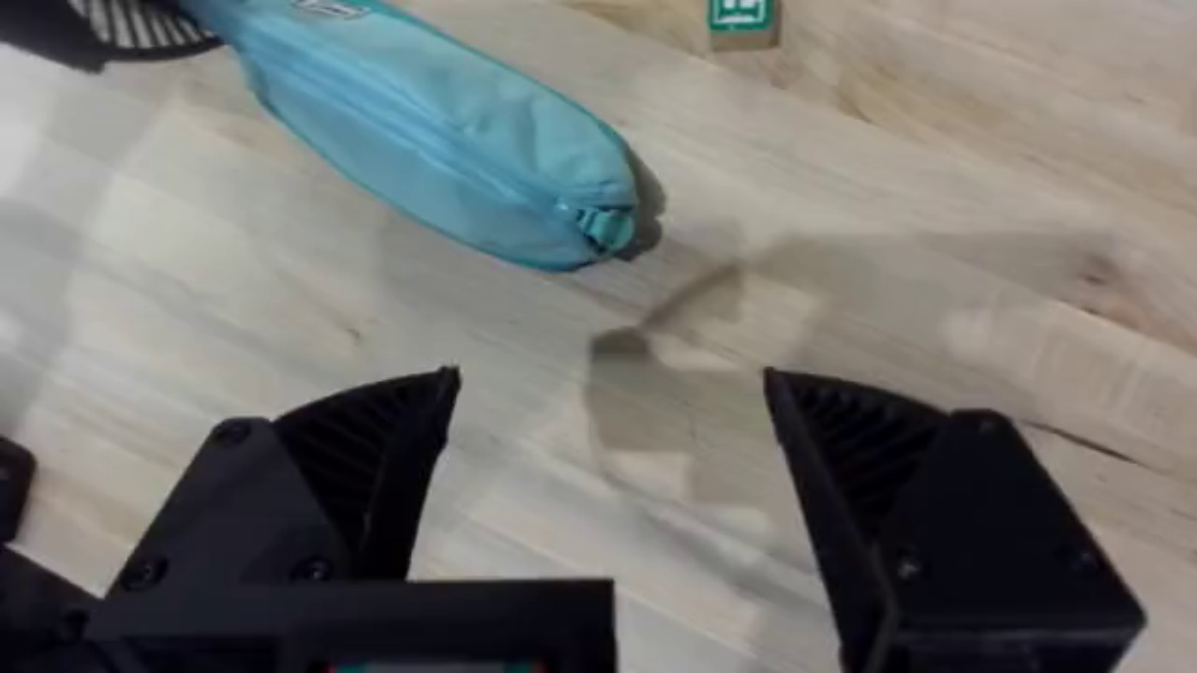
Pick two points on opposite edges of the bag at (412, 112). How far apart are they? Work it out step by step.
True size ≈ 8.4 cm
Opposite edges: (372, 191), (451, 38)
Apparent size = √((451 - 372)² + (191 - 38)²) = 172 px
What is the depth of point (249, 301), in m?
0.409
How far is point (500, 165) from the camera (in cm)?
28.6
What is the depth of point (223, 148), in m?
0.403
